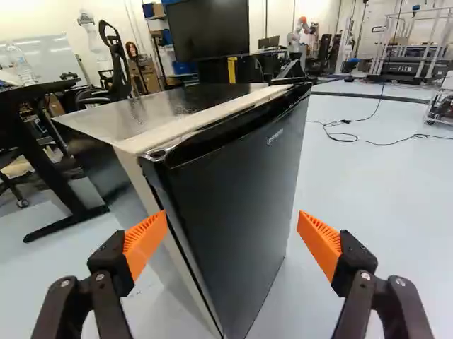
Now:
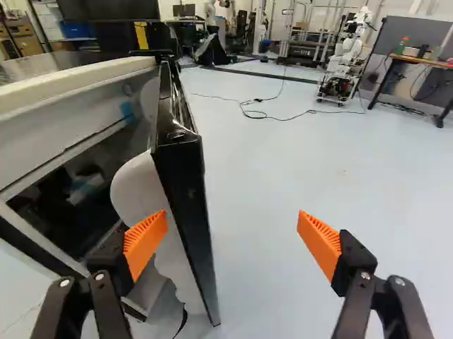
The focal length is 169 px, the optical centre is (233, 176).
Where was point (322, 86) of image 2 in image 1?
[434, 106]
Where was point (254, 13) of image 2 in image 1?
[339, 35]
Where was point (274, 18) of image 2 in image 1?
[363, 37]
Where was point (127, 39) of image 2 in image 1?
[220, 72]
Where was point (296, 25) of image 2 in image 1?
[391, 41]
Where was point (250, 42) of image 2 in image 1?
[332, 62]
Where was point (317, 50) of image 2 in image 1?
[421, 65]
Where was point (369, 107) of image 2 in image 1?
out of view
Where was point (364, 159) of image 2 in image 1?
out of view
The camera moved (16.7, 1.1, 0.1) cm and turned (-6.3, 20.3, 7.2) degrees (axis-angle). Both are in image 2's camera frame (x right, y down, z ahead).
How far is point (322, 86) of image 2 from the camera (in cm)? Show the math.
Match in image 1: (434, 106)
Lens distortion: too large to triangulate
Depth by eye ~ 266.1 cm
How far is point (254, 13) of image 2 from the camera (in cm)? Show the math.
Match in image 1: (339, 35)
Lens distortion: too large to triangulate
Depth by eye ~ 683.2 cm
